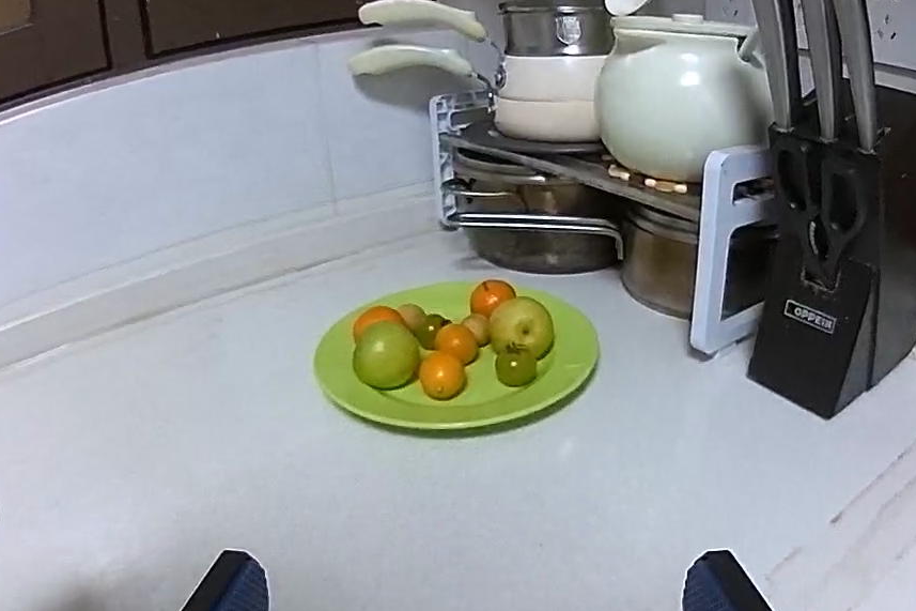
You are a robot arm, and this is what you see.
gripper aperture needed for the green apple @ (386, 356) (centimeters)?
approx. 4.7 centimeters

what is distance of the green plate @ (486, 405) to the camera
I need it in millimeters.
approx. 457 millimeters

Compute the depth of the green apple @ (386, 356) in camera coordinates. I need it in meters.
approx. 0.467 meters

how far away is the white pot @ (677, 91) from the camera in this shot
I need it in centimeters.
approx. 43.5 centimeters

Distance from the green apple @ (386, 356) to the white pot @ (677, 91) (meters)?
approx. 0.288 meters

